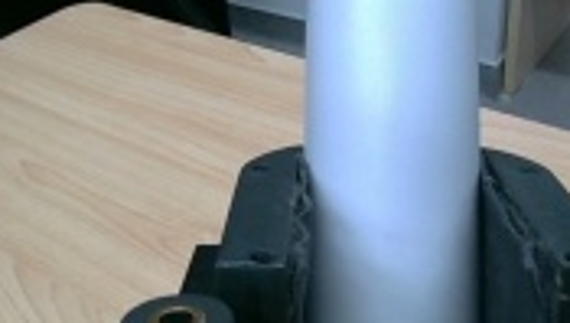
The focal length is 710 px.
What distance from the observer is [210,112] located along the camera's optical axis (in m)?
0.46

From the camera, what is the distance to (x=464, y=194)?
0.09 metres

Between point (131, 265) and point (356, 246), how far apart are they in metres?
0.28

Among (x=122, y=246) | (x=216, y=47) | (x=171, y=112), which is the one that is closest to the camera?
(x=122, y=246)

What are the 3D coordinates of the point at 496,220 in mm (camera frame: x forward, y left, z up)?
(86, -26, -7)

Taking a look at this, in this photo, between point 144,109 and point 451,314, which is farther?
point 144,109

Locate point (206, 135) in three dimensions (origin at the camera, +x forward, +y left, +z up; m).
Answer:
(0.434, 0.046, 0.016)

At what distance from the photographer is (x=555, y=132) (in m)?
0.40

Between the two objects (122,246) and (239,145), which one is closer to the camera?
(122,246)

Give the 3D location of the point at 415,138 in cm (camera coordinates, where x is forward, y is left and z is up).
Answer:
(9.0, -1.7, 0.3)

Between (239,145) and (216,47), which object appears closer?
(239,145)

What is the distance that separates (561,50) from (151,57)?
133.6 centimetres

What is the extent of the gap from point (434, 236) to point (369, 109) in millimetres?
18

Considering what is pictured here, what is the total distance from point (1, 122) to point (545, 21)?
52.53 inches

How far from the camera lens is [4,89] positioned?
508mm

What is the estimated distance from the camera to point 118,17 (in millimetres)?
587

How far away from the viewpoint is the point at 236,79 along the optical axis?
1.596 ft

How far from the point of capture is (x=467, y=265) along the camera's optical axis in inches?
3.59

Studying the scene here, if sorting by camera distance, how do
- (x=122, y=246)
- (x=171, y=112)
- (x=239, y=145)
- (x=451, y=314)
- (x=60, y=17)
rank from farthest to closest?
(x=60, y=17), (x=171, y=112), (x=239, y=145), (x=122, y=246), (x=451, y=314)

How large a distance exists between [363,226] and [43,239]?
315mm

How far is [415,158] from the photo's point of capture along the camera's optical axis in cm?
9.0

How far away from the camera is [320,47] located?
0.10 meters
